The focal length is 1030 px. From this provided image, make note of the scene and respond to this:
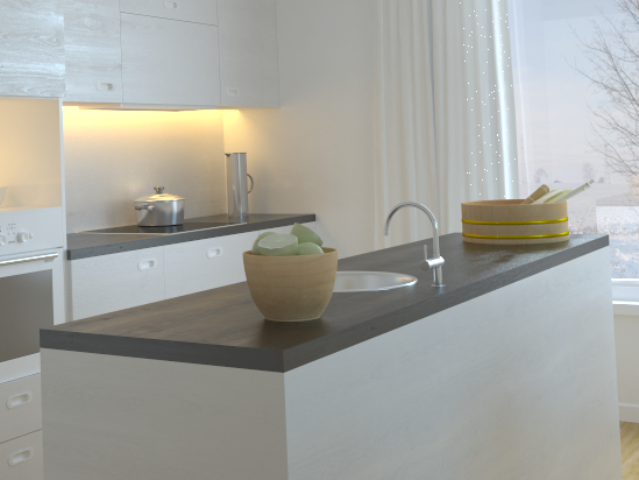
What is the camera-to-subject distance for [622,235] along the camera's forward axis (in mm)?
5094

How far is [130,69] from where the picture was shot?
4.62 metres

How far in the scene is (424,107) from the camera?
532 cm

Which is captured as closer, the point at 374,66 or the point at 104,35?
the point at 104,35

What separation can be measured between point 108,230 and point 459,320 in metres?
2.67

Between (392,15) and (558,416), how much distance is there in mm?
2627

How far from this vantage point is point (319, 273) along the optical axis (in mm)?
2183

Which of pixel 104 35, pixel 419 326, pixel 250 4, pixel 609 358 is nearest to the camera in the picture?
pixel 419 326

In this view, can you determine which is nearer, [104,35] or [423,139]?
[104,35]

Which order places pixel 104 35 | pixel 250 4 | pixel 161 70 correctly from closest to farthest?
pixel 104 35, pixel 161 70, pixel 250 4

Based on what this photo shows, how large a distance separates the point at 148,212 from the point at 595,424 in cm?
234

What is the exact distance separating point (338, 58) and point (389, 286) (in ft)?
9.39

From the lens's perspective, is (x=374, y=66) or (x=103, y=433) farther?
(x=374, y=66)

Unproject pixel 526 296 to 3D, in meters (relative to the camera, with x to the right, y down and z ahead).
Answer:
(0.60, 0.16, 3.13)

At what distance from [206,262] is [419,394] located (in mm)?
2518

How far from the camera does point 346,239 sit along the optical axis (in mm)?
5686

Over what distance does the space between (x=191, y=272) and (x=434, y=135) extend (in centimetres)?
147

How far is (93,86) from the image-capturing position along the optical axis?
4.39 m

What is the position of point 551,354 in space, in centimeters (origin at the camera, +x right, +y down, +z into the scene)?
(70, 34, 334)

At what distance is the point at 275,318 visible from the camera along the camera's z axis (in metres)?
2.22

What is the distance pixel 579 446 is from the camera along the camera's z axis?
3.58 meters

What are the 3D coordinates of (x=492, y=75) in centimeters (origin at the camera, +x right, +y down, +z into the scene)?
(86, -82, 515)

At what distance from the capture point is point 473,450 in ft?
8.98
